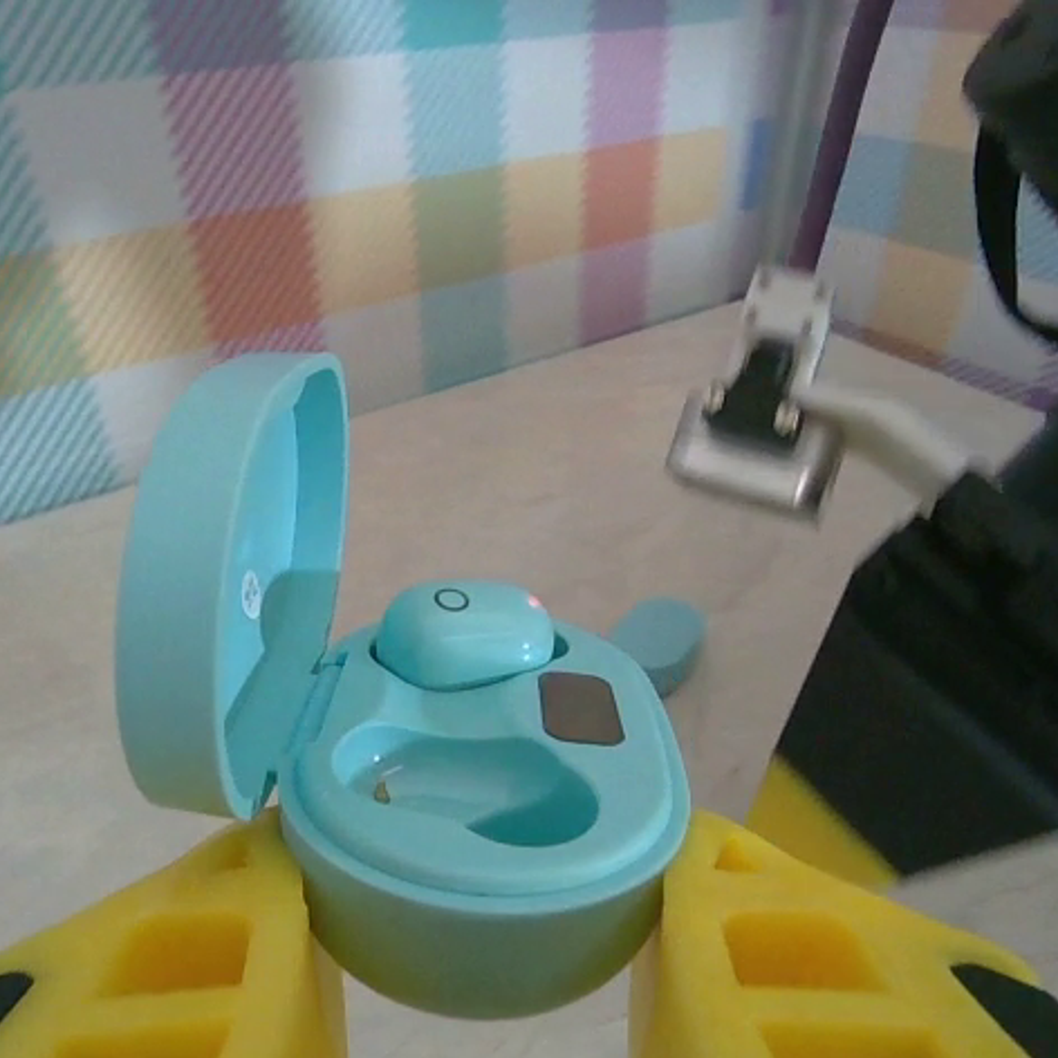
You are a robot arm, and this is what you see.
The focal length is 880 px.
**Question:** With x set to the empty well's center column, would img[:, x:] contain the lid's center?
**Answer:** no

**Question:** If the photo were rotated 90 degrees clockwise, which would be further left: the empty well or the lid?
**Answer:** the empty well

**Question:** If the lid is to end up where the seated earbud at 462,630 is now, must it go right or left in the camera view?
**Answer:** right

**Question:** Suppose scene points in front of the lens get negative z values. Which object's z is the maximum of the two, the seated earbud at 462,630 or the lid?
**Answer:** the lid

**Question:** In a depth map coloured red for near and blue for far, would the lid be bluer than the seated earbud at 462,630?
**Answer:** no

